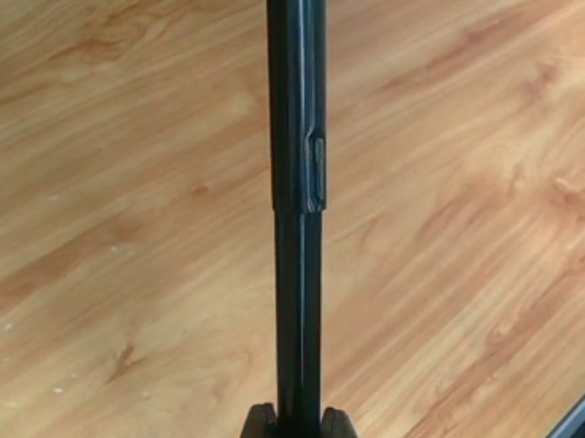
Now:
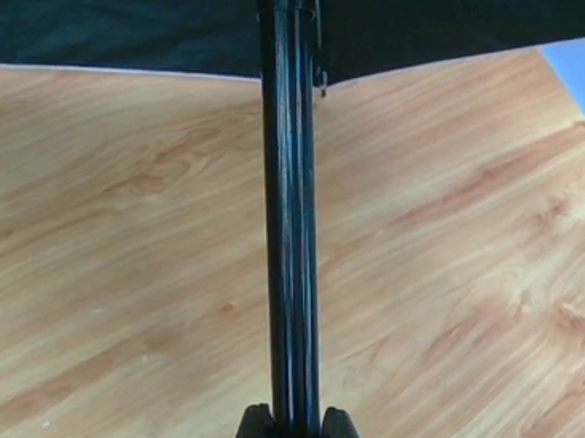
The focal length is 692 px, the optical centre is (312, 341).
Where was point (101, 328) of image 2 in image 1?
[60, 217]
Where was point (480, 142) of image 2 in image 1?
[464, 2]
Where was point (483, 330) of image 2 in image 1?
[476, 208]
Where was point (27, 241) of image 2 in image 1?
out of view
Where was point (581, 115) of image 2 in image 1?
out of view
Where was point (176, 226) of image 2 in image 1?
[136, 99]
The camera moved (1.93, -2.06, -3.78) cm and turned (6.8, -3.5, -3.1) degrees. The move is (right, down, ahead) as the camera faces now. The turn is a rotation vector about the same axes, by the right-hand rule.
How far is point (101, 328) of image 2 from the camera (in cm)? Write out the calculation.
In image 1: (60, 217)
Lens distortion: small
With the camera's turn undone = (60, 217) rotated by (-6.8, 3.5, 3.1) degrees = (115, 290)
Shift in y = 290 − 328 = -38 px
Pixels from centre = 290 − 341 = -51 px
Depth = (focal length × move down − pixels from centre × move ahead) ÷ shift = (692 × (-2.06) − (-51) × (-3.78)) ÷ (-38) = (-1425.52 − 192.78) ÷ (-38) = -1618.3 ÷ (-38) = 42.6 cm
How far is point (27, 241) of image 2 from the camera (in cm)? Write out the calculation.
In image 1: out of view, so can't triangulate
Depth ≈ 41.6 cm
